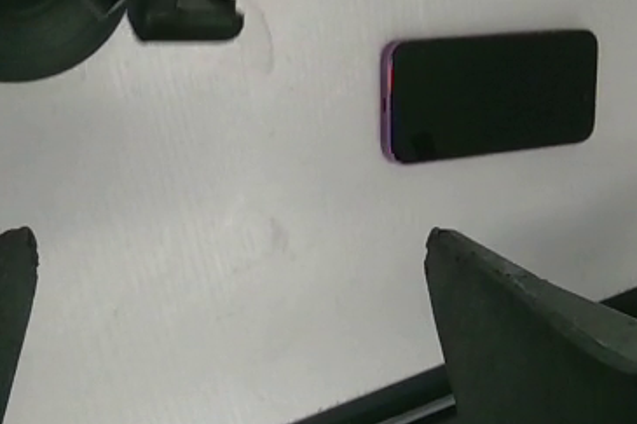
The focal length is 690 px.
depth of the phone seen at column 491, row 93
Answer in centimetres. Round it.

roughly 40 centimetres

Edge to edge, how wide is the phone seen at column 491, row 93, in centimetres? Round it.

roughly 7 centimetres

